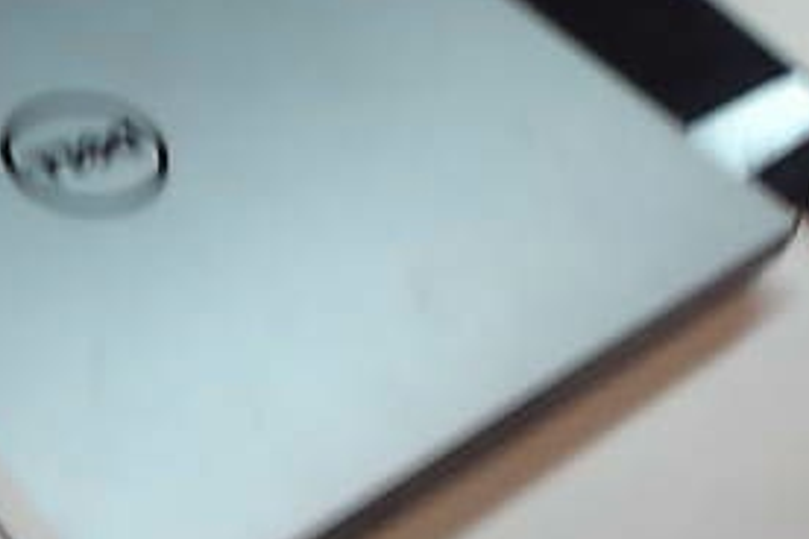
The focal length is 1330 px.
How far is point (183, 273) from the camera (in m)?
0.302
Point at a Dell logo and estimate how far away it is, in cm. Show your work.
Pixel: (83, 153)
Edge pixels: (1, 153), (168, 153)
Apparent size = 168 - 1 = 167 px
Physical size ≈ 4.0 cm
Distance from the camera = focal length · physical size / apparent size = 1330 · 4.0 / 167 = 31.9 cm
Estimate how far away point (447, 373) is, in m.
0.298
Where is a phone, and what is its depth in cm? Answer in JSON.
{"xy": [766, 118], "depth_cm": 42.4}
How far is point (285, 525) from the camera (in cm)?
25.9
